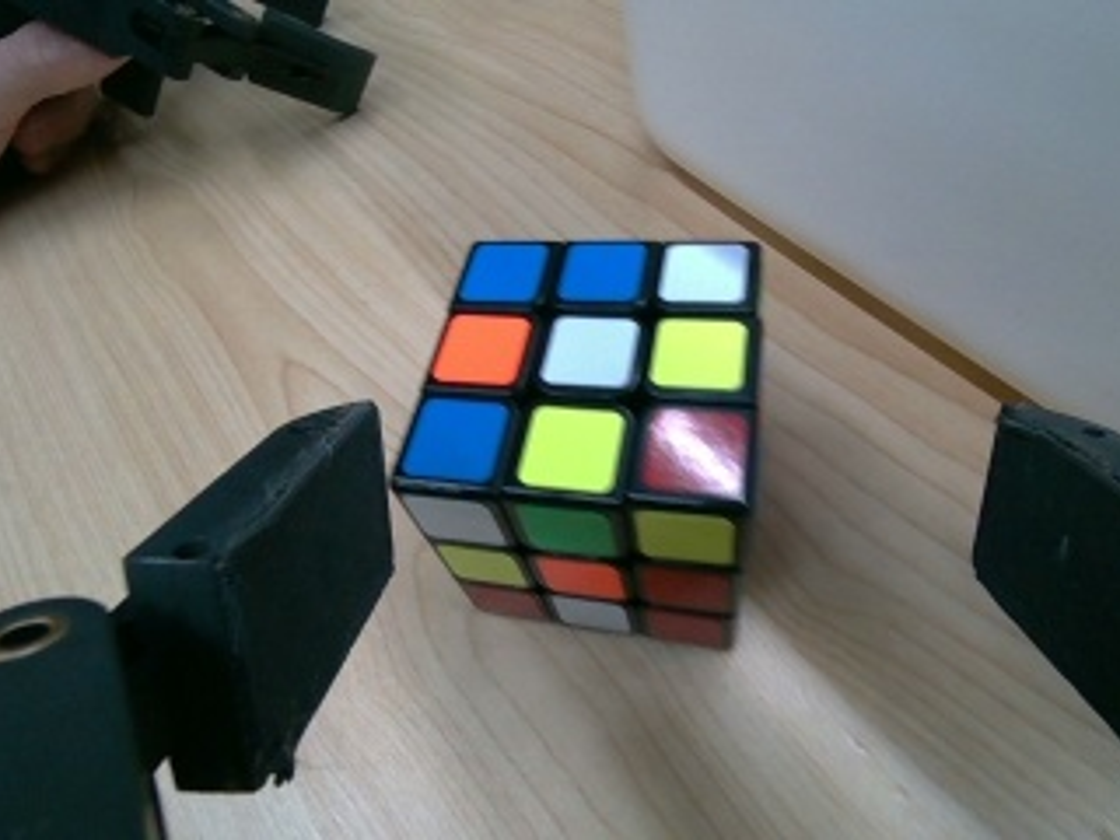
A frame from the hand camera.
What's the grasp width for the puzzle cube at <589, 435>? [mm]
54 mm
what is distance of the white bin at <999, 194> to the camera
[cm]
13.6 cm
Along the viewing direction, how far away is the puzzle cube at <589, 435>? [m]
0.119 m
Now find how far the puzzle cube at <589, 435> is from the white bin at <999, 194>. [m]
0.086 m
